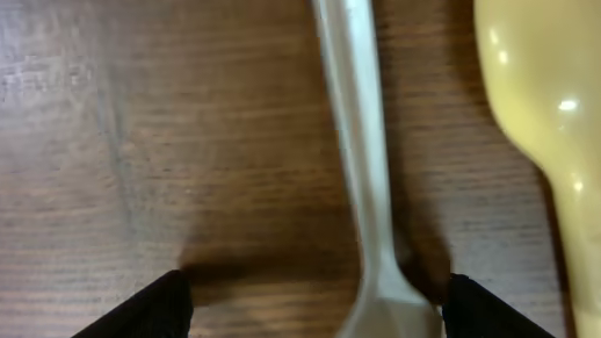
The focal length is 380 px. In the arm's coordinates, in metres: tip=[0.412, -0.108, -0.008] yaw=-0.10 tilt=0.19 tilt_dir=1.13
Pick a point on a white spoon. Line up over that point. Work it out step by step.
White spoon: pixel (357, 153)
Where the gripper would land: (315, 283)
Error right in the image ~ 0.009 m
Error up in the image ~ 0.036 m
Image right, in the arm's axes = (cos(yaw), sin(yaw)) = (cos(-0.10), sin(-0.10)) = (0.995, -0.100)
Image up, in the arm's axes = (-sin(yaw), cos(yaw)) = (0.100, 0.995)
Move = error right * image right + error up * image up = 0.009 * (0.995, -0.100) + 0.036 * (0.100, 0.995) = (0.013, 0.035) m
New position = tip + move = (0.412, -0.108) + (0.013, 0.035) = (0.425, -0.073) m
Length of the move = sqrt(0.013**2 + 0.035**2) = 0.037 m
Lined up before moving (within 0.02 m)? 0.037 >= 0.02, so no
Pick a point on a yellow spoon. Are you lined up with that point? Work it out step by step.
Yellow spoon: pixel (570, 84)
Where the gripper would land: (315, 283)
Error right in the image ~ 0.051 m
Error up in the image ~ 0.052 m
Image right, in the arm's axes = (cos(yaw), sin(yaw)) = (cos(-0.10), sin(-0.10)) = (0.995, -0.100)
Image up, in the arm's axes = (-sin(yaw), cos(yaw)) = (0.100, 0.995)
Move = error right * image right + error up * image up = 0.051 * (0.995, -0.100) + 0.052 * (0.100, 0.995) = (0.056, 0.047) m
New position = tip + move = (0.412, -0.108) + (0.056, 0.047) = (0.468, -0.061) m
Length of the move = sqrt(0.056**2 + 0.047**2) = 0.073 m
Lined up (within 0.02 m)? 0.073 >= 0.02, so no
